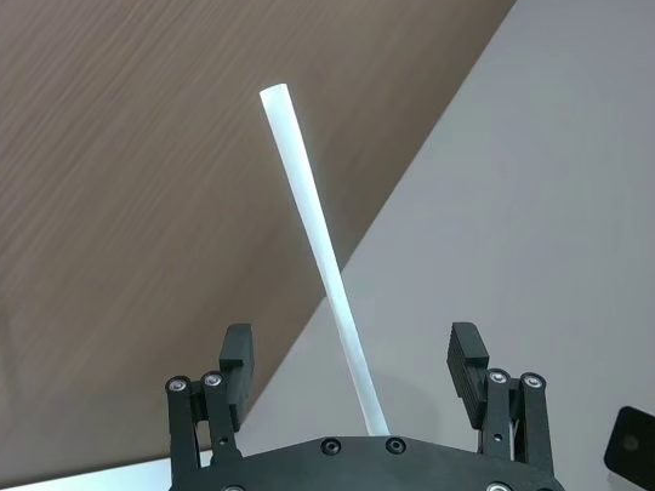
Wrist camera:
Is it more than 20 cm from the camera to the surface at (98, 269)?

yes

Please determine how far apart the surface at (631, 463) and the surface at (503, 272) are. Report lengths in cm.

About 47.1 cm apart.

In this photo, does the surface at (503, 272) lie less than 40 cm from the point the shot was taken from?

no

distance from the surface at (198, 478) to the surface at (500, 7) in cm?

Best guess: 88.6 cm.

Do you think the surface at (262, 420) or the surface at (198, 478) is closer to the camera?

I'd say the surface at (198, 478).

How far is the surface at (631, 463) from me, looking through this camera in cm?

The depth is 26.7 cm.

What is the depth value of the surface at (326, 207) in cm?

Its depth is about 65.1 cm.

